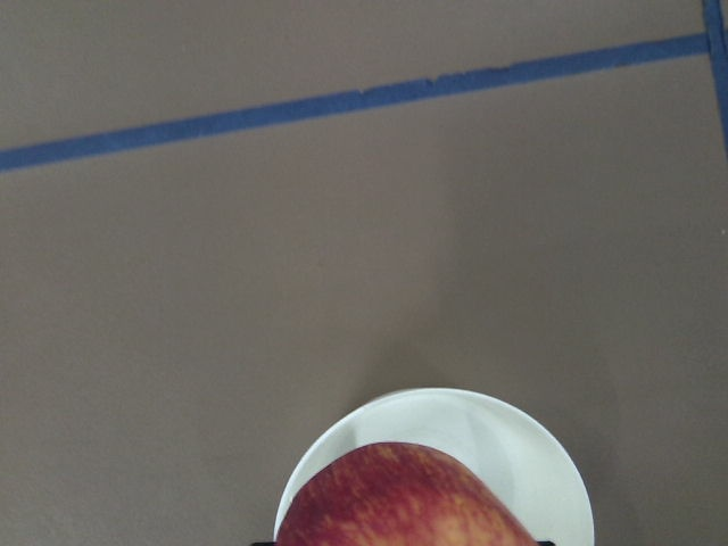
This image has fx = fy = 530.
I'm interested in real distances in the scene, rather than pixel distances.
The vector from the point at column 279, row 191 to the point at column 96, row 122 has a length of 0.093m.
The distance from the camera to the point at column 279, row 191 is 0.250m.
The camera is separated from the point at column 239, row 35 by 0.250m.
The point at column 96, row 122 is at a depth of 0.250m.
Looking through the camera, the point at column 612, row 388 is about 0.245m away.
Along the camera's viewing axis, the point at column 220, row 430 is 0.251m out.
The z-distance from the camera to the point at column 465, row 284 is 0.248m.
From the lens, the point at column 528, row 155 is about 0.247m away.
